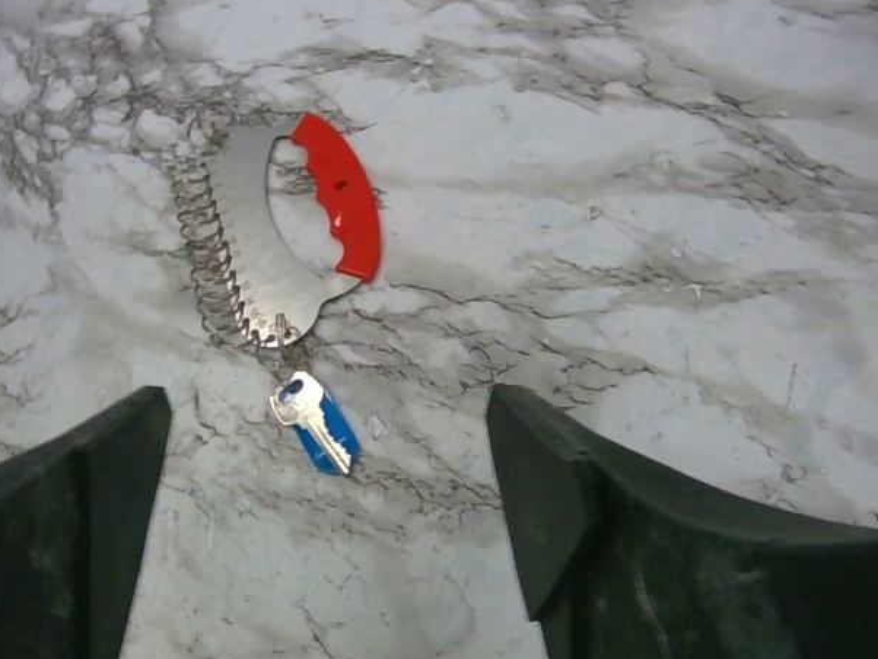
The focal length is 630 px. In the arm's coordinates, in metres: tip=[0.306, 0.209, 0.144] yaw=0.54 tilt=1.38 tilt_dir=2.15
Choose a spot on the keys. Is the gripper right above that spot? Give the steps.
Keys: at (314, 423)
Going straight down, the gripper lands at: (411, 509)
Gap right in the image ~ -0.040 m
Gap up in the image ~ 0.039 m
Image right, in the arm's axes = (cos(yaw), sin(yaw)) = (cos(0.54), sin(0.54)) = (0.858, 0.514)
Image up, in the arm's axes = (-sin(yaw), cos(yaw)) = (-0.514, 0.858)
Move = gap right * image right + gap up * image up = -0.040 * (0.858, 0.514) + 0.039 * (-0.514, 0.858) = (-0.054, 0.013) m
Goal = tip + move = (0.306, 0.209) + (-0.054, 0.013) = (0.252, 0.222) m
Length of the move = sqrt((-0.054)**2 + 0.013**2) = 0.056 m
Lined up (within 0.02 m)? 0.056 >= 0.02, so no
